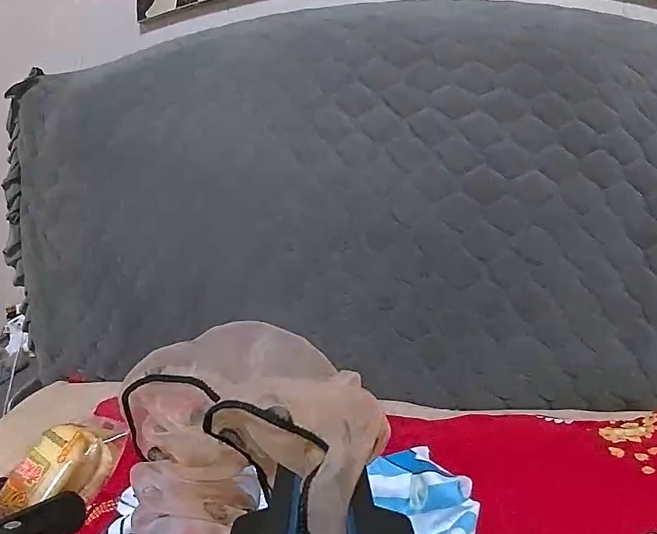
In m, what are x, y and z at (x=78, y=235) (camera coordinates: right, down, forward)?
(-0.435, -0.073, 0.718)

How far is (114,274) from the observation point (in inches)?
27.96

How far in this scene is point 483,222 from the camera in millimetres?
585

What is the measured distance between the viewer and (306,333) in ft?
2.144

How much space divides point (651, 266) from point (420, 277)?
0.342m

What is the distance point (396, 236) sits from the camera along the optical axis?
0.615m

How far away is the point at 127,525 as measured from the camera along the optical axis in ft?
1.061

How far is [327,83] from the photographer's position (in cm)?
62.3

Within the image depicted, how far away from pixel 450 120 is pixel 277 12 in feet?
1.511

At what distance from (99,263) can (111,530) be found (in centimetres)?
50.6

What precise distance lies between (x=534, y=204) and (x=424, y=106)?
0.643 ft

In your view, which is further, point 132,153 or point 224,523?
point 132,153

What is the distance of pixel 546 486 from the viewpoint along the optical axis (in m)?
0.372

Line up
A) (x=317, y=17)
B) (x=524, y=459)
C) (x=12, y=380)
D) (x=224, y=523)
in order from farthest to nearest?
(x=12, y=380) → (x=317, y=17) → (x=524, y=459) → (x=224, y=523)

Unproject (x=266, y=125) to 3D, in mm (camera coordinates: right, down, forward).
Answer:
(-88, -210, 645)

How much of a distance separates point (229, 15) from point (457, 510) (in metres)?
0.932

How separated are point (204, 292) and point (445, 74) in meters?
0.475

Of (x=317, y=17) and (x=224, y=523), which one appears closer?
(x=224, y=523)

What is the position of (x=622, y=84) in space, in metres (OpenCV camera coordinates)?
(0.415, -0.288, 0.525)

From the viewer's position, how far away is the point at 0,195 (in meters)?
1.075

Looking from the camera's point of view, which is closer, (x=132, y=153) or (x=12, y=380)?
(x=132, y=153)

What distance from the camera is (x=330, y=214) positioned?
24.91 inches

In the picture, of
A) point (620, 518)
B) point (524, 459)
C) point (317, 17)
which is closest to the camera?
point (620, 518)
